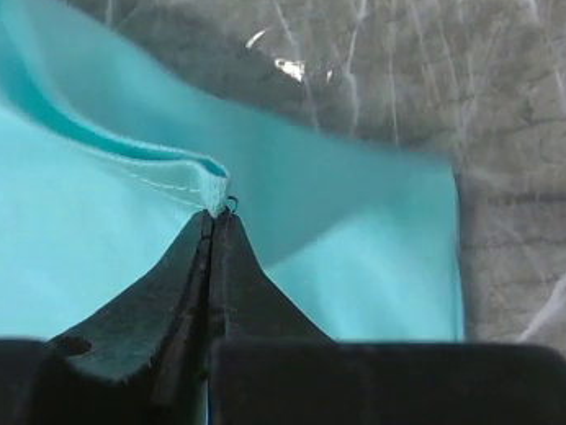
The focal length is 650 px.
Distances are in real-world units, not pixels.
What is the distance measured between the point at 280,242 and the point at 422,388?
18.5cm

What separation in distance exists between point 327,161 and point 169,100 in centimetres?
6.0

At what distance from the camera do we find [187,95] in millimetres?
221

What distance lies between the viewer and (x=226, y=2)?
0.21 meters

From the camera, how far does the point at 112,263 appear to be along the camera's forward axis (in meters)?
0.25

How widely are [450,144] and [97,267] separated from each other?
0.14m

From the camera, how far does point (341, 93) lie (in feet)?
0.68

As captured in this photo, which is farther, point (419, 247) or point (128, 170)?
point (128, 170)

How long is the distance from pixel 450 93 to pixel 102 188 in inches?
5.27

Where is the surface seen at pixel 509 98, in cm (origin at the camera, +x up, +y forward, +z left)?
(3.4, 19.2, -6.7)

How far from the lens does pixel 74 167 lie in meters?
0.25

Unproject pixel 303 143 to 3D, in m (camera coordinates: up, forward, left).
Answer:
(0.023, 0.215, -0.007)

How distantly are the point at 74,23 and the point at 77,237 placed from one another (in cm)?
8.5

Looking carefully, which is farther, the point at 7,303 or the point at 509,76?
the point at 7,303

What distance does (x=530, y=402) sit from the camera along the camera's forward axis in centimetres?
3.4

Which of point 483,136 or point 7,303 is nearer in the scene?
point 483,136

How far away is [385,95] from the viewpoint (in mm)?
204

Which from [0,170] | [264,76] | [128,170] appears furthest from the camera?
[0,170]

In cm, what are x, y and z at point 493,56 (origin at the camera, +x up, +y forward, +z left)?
(4.7, 19.1, -6.2)

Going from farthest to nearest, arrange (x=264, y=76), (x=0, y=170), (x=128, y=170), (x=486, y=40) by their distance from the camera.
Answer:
(x=0, y=170) → (x=128, y=170) → (x=264, y=76) → (x=486, y=40)

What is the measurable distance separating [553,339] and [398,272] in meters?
0.05

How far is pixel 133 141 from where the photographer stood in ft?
0.73

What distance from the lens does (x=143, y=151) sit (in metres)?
0.22
